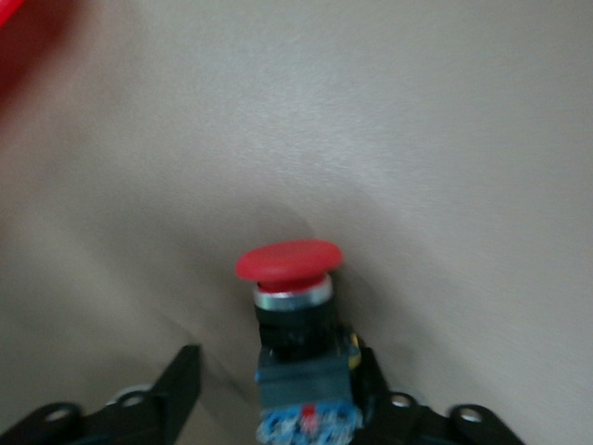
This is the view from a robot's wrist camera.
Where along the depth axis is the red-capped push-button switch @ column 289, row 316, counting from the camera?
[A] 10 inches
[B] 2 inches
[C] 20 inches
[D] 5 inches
D
